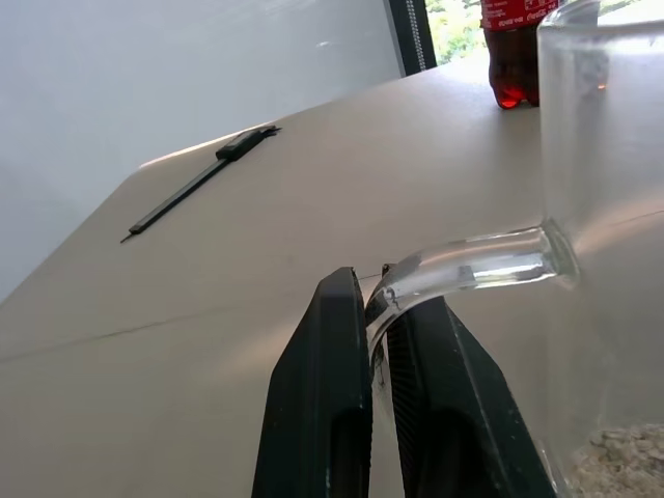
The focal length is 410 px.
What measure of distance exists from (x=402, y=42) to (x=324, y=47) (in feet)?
0.503

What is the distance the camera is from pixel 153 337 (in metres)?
0.245

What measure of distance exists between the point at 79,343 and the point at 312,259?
168mm

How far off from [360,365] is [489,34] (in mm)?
337

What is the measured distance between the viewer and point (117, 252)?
382 mm

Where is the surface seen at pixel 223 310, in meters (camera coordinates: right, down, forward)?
(-0.065, 0.036, 0.242)

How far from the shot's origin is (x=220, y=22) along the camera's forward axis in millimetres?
774

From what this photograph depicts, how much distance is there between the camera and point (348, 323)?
0.230 ft

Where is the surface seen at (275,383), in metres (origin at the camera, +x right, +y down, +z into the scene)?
(-0.009, 0.021, 0.065)

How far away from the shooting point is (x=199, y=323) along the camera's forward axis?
0.788ft

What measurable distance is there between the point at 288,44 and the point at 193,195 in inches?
19.71

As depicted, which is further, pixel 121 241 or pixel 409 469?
pixel 121 241

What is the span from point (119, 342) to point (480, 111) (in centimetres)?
33.1

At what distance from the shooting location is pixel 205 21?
773mm

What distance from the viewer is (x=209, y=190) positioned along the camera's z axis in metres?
0.433

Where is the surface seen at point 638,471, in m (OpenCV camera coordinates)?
(0.082, 0.060, 0.110)

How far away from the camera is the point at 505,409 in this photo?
61 millimetres

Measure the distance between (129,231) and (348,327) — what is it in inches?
15.69

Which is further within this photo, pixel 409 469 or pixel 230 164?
pixel 230 164

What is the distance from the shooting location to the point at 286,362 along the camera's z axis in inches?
2.67
